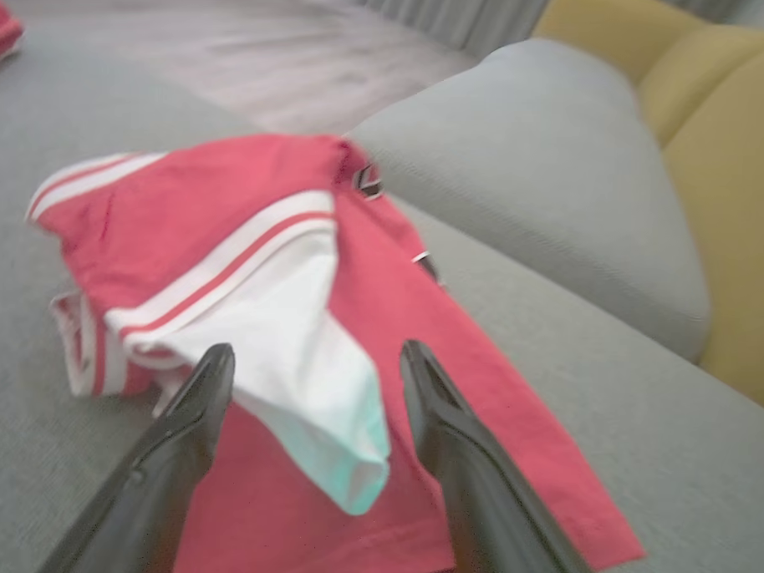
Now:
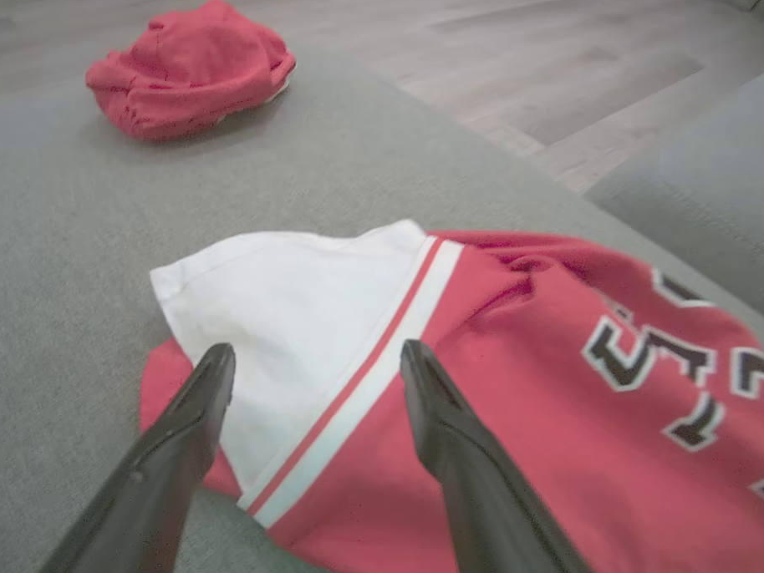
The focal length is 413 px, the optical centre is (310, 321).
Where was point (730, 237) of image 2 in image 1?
[413, 177]
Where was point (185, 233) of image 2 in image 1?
out of view
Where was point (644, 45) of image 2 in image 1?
[385, 72]
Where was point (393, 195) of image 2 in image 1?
[118, 128]
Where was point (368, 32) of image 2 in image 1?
[144, 48]
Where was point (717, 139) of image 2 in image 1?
[403, 113]
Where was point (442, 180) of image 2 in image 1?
[167, 121]
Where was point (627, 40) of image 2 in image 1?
[372, 68]
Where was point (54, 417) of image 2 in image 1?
out of view
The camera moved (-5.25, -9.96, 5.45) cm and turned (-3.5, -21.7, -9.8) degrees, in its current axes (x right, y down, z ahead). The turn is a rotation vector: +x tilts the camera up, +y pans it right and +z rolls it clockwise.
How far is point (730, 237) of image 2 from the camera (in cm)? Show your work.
In image 1: (413, 177)
Lens distortion: too large to triangulate
Estimated depth ≈ 39.5 cm
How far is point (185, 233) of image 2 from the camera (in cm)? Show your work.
In image 1: out of view, so can't triangulate
Estimated depth ≈ 25.9 cm
